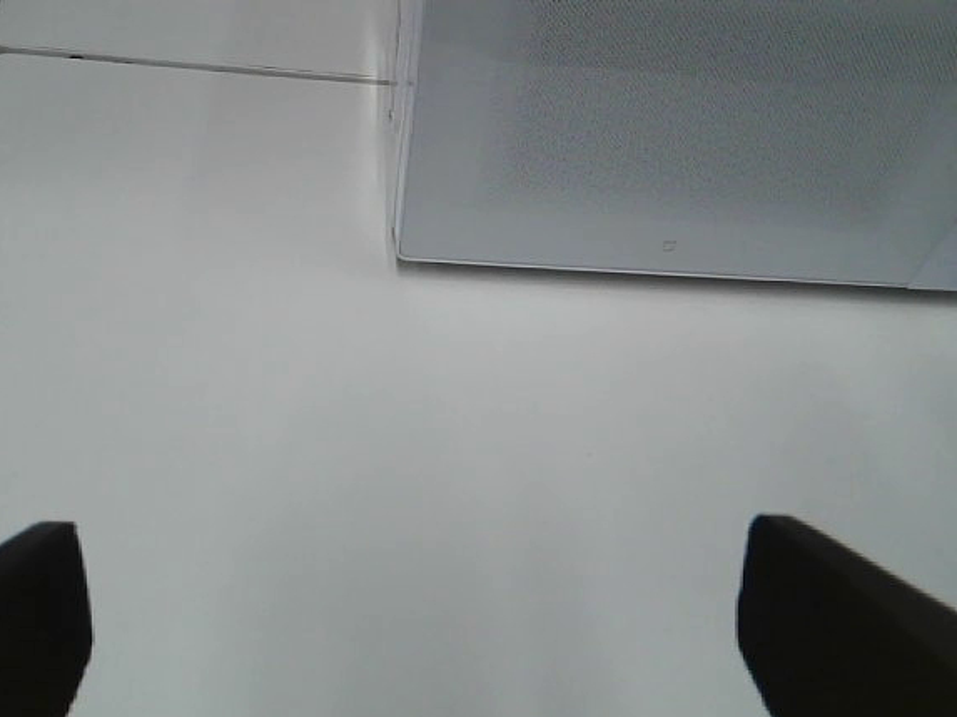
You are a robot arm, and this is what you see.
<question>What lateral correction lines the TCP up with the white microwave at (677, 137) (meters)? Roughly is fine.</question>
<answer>0.15 right</answer>
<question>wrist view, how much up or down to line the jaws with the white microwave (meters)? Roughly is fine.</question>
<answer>0.03 up</answer>
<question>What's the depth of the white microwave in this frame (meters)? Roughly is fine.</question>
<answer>0.46</answer>
